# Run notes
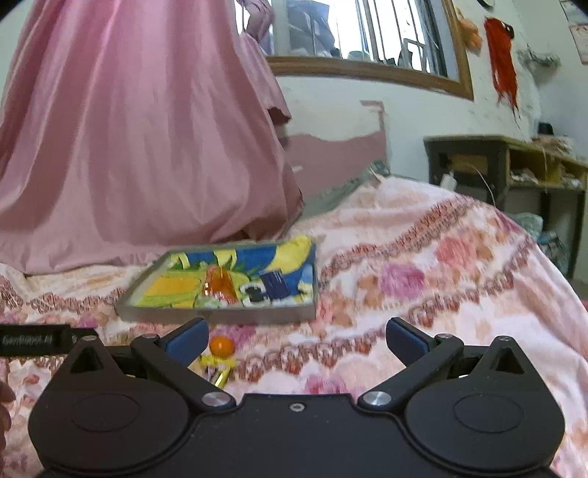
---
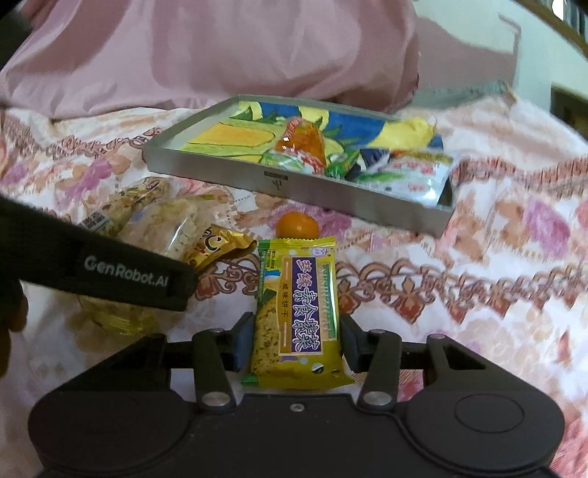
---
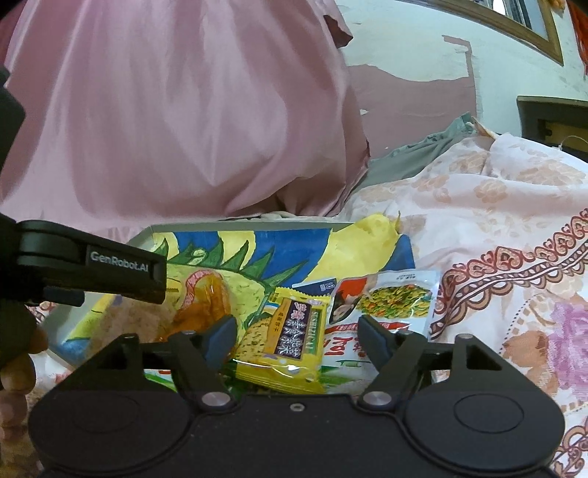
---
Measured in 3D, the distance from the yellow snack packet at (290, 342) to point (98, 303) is 25.9 cm.
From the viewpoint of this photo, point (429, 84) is 52.6 cm away.
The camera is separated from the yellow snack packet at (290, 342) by 16.6 cm.
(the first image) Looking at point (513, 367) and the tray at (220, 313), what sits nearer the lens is point (513, 367).
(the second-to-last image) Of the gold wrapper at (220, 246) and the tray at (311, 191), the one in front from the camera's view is the gold wrapper.
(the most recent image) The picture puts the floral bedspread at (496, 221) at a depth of 24.0 cm.
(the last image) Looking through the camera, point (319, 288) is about 26.4 cm away.
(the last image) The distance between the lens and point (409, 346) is 8.3 cm.
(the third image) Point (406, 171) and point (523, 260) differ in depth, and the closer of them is point (523, 260).
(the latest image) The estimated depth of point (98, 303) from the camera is 26.6 cm.
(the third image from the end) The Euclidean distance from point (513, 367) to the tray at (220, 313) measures 37.7 cm.
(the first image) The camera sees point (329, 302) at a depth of 44.4 cm.
